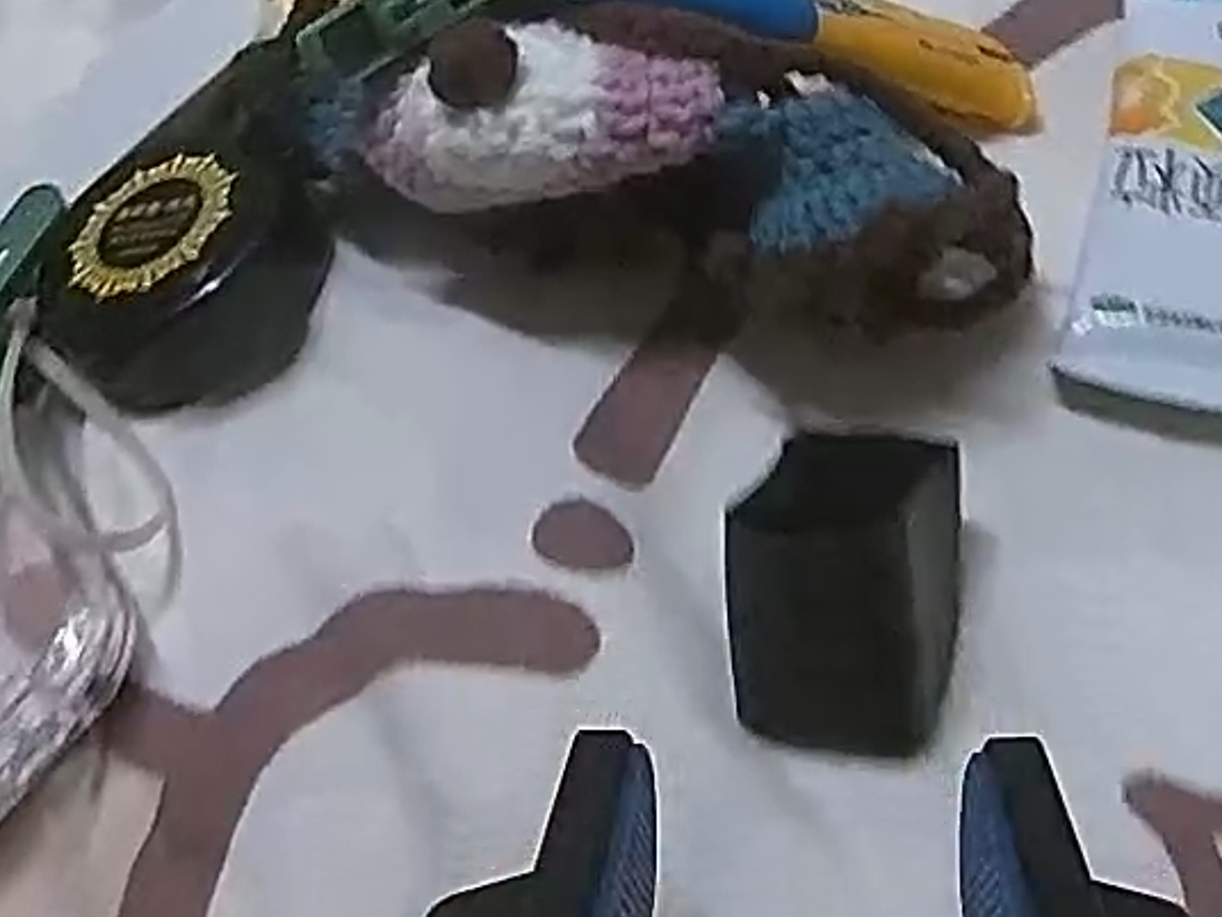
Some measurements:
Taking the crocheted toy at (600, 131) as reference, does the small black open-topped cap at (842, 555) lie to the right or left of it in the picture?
Right.

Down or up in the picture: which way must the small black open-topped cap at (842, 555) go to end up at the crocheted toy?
Up.

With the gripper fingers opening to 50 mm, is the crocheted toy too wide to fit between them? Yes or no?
No.

